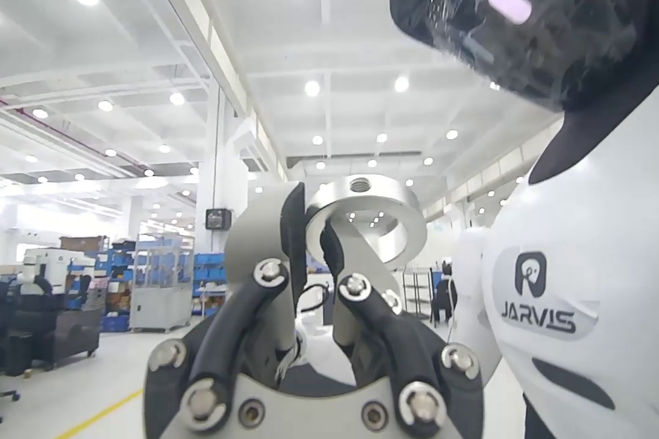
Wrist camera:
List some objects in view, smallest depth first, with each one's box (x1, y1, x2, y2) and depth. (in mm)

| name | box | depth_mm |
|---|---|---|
| blue storage bin | [101, 314, 130, 332] | 5348 |
| white machine cabinet | [129, 237, 193, 331] | 5447 |
| brown cardboard box | [60, 236, 107, 253] | 6103 |

